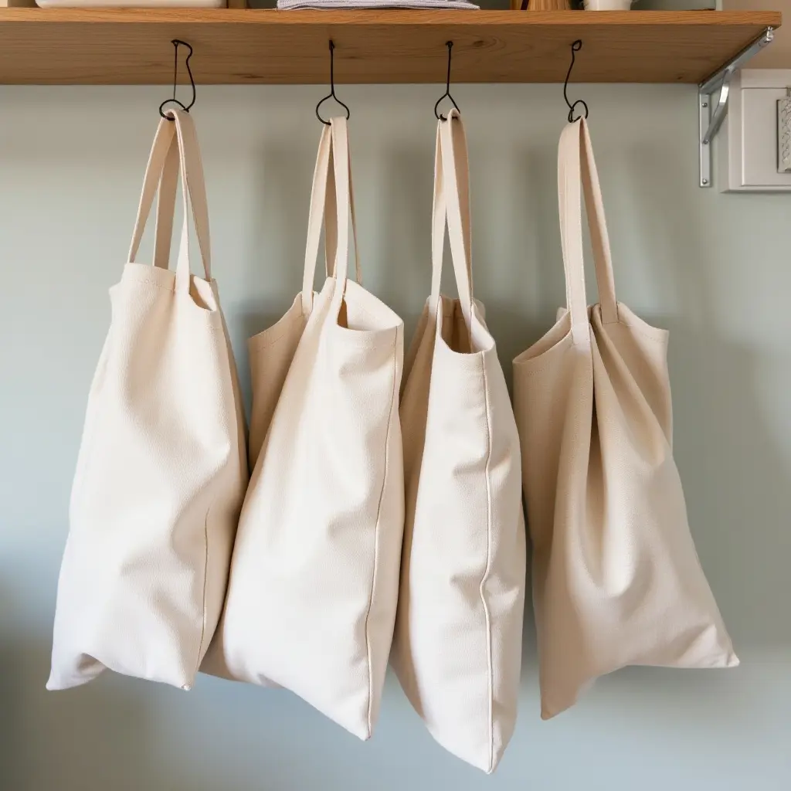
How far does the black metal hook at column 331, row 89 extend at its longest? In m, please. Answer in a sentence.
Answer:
I'd say 0.091 metres.
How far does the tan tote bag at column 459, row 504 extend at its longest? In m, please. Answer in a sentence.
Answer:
I'd say 0.628 metres.
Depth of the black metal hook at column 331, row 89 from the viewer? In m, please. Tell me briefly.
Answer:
1.203 metres from the camera.
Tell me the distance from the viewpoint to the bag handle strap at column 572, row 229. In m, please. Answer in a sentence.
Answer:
It's about 1.152 metres away.
